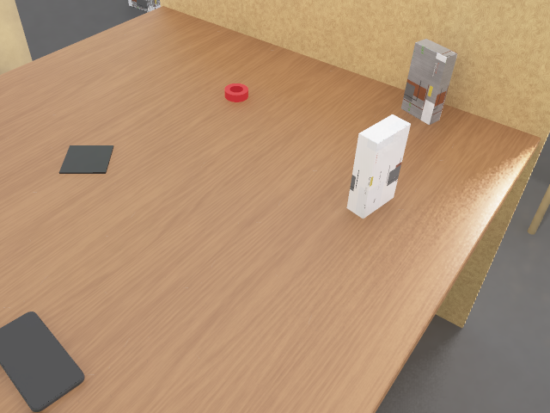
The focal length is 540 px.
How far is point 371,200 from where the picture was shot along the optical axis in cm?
97.9

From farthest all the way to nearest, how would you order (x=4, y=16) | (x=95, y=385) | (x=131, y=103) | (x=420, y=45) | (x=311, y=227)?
(x=4, y=16), (x=131, y=103), (x=420, y=45), (x=311, y=227), (x=95, y=385)

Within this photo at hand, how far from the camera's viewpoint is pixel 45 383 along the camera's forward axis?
28.49 inches

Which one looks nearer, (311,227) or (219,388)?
(219,388)

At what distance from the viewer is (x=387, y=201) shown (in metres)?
1.032

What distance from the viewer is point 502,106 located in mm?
1229

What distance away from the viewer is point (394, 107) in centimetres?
129.0

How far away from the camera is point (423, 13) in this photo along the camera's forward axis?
1.222 metres

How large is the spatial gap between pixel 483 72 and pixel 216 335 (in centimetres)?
84.8

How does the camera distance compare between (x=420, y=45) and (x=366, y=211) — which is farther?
(x=420, y=45)

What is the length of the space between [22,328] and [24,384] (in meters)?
0.095

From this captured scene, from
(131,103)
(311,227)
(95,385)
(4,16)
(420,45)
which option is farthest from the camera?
(4,16)

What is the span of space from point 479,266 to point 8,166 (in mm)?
1214

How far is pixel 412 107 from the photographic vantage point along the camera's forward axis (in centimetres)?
125.8

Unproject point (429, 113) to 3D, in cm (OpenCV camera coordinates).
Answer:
(34.9, -21.1, 122.4)

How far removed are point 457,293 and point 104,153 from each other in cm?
109.6

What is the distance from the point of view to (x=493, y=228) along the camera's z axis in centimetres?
141.9

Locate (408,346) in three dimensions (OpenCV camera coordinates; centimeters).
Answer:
(19.7, 20.5, 79.5)

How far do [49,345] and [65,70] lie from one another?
2.756 ft

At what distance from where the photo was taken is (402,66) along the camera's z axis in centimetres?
132.4

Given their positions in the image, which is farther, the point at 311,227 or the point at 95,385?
the point at 311,227

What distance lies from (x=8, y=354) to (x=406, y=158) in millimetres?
817

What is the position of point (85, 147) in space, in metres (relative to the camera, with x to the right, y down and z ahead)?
(-0.396, -0.123, 1.128)
